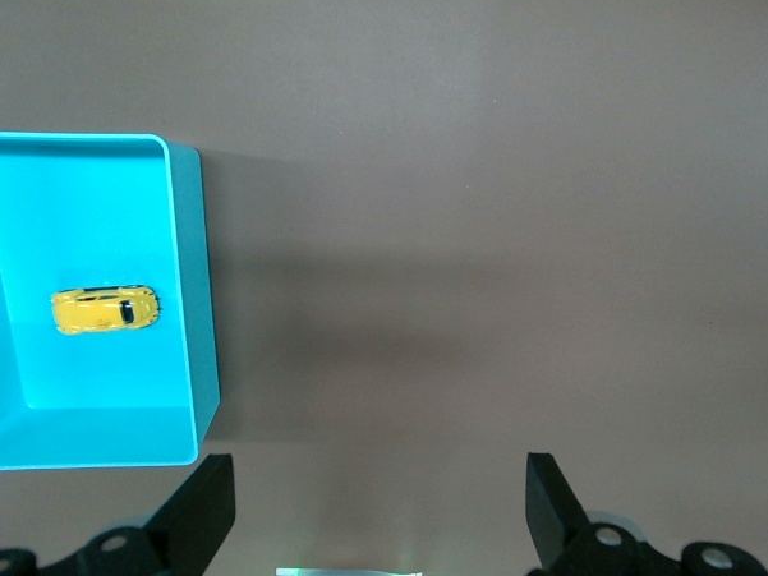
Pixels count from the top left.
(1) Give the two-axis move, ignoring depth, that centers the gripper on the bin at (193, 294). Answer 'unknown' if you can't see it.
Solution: 0.204 meters left and 0.015 meters up
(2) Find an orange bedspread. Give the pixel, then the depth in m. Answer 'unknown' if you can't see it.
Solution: unknown
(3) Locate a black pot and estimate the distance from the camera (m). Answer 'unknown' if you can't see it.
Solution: unknown
